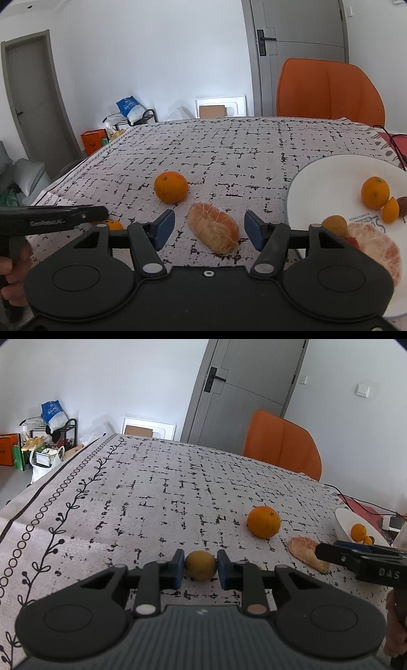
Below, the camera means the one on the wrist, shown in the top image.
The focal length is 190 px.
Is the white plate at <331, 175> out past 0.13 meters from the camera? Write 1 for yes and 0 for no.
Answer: 1
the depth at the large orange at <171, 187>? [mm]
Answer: 220 millimeters
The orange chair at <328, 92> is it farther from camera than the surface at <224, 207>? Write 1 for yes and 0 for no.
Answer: 1
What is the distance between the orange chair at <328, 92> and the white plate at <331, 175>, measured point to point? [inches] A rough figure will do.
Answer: 23 inches
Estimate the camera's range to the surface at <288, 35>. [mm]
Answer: 1154 millimeters
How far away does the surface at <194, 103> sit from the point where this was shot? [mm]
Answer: 1721 millimeters
